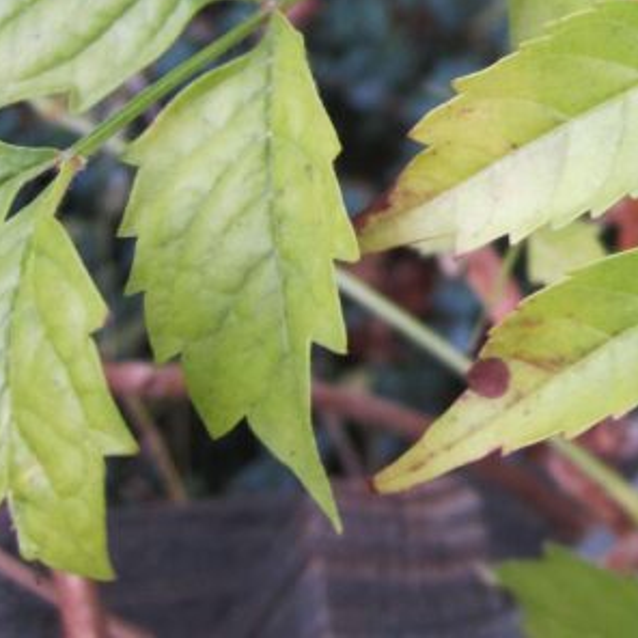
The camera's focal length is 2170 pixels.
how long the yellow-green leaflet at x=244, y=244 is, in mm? ~60 mm
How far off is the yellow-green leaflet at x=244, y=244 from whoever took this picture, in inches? ~10.3 in
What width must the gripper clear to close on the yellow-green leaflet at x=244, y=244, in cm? ~2.6 cm
